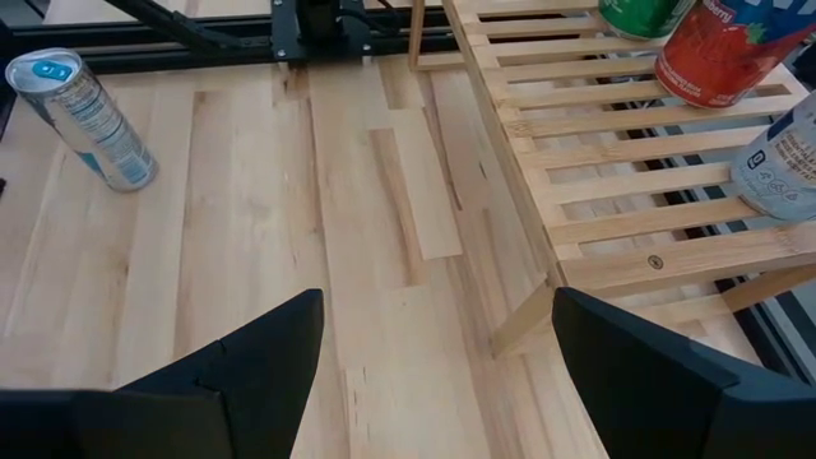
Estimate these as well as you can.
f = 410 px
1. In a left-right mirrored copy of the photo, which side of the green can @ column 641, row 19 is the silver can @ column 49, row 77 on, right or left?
right
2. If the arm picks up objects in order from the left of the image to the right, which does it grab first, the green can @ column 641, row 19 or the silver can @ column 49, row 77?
the silver can
